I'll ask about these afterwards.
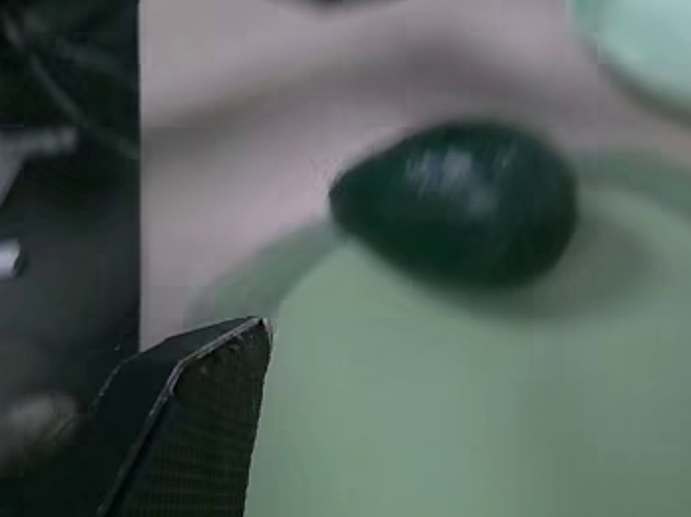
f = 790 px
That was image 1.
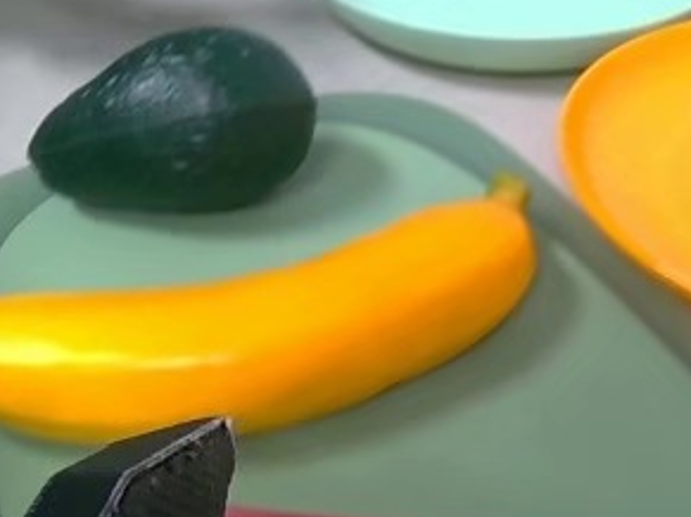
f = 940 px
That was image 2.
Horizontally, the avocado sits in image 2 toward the left.
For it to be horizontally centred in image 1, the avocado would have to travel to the left.
